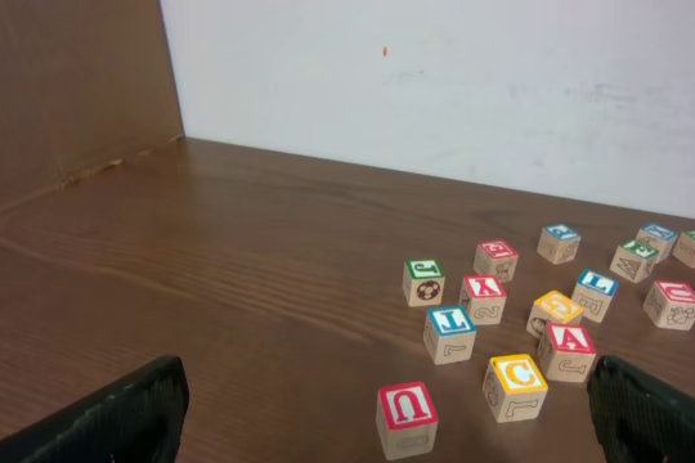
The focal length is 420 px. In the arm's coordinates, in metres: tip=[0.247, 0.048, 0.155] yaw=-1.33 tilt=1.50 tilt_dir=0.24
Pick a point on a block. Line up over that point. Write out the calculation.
Block: pixel (515, 386)
Where the gripper would land: below the picture
Offset right in the picture ≈ 0.093 m
Offset up in the picture ≈ 0.114 m
Picture right, in the arm's axes = (cos(yaw), sin(yaw)) = (cos(-1.33), sin(-1.33)) = (0.238, -0.971)
Picture up, in the arm's axes = (-sin(yaw), cos(yaw)) = (0.971, 0.238)
Move = offset right × picture right + offset up × picture up = 0.093 × (0.238, -0.971) + 0.114 × (0.971, 0.238) = (0.133, -0.063) m
Goal = tip + move = (0.247, 0.048) + (0.133, -0.063) = (0.380, -0.015) m
Length of the move = √(0.133² + (-0.063)²) = 0.147 m
Lined up before moving (within 0.02 m)? 0.147 ≥ 0.02, so no
